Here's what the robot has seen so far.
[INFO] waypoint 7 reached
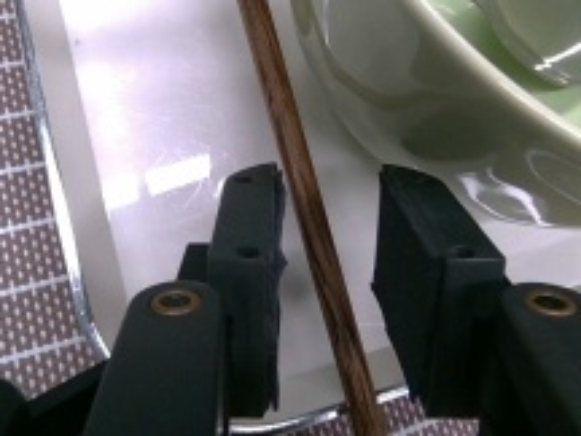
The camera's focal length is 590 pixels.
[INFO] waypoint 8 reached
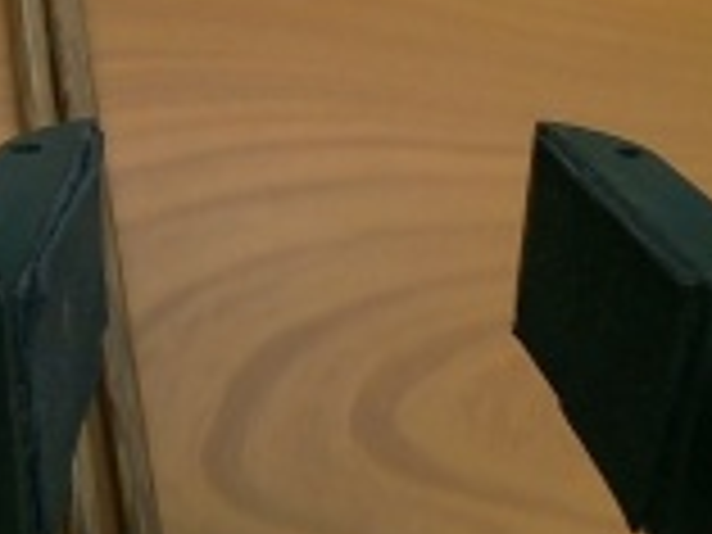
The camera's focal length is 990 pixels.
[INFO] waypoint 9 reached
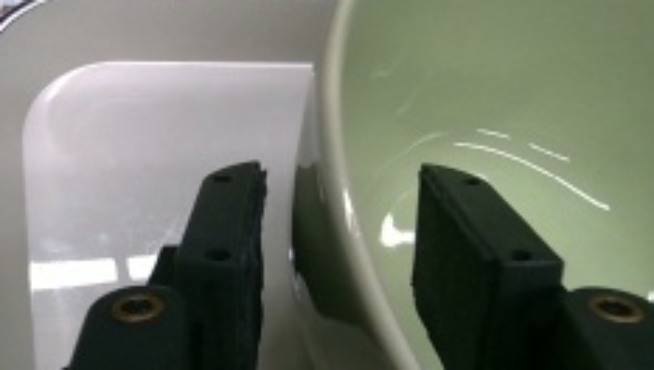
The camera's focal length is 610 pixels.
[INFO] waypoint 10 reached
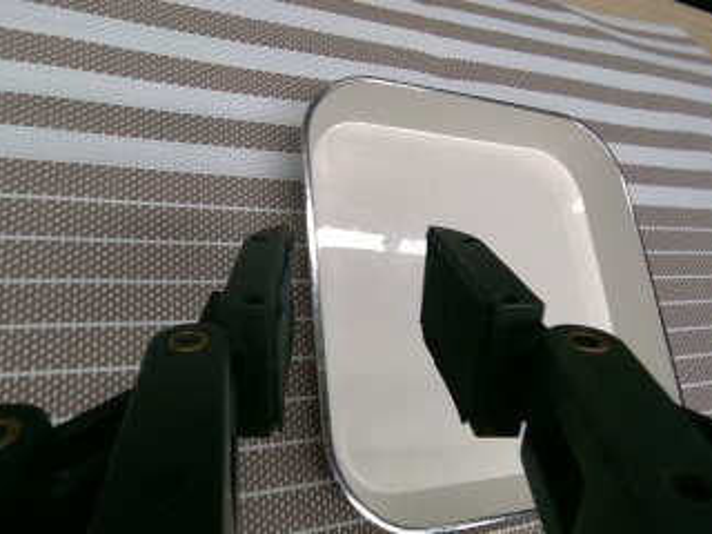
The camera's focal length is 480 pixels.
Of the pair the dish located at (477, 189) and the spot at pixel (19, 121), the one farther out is the dish located at (477, 189).
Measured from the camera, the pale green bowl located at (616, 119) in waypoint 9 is 143 millimeters away.
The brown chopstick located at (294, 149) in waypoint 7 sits 102 millimeters from the camera.
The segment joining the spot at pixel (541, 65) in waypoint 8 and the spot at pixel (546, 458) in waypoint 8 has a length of 91 millimeters.
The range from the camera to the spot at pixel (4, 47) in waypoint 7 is 130 millimeters.
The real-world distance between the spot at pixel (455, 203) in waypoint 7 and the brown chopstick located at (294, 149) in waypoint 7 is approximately 29 millimeters.
